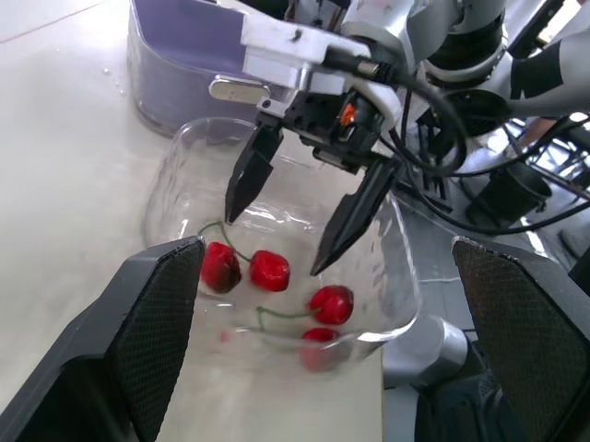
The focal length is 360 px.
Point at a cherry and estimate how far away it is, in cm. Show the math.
Location: (219, 269)
Endpoints: (214, 291), (230, 248)
Size in pixels = √((230 − 214)² + (291 − 248)²) = 46 px
Real size ≈ 3.0 cm
Distance = focal length × real size ÷ size in pixels = 360 × 3.0 ÷ 46 = 23.5 cm
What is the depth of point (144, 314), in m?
0.07
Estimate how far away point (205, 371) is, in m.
0.20
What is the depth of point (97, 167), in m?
0.27
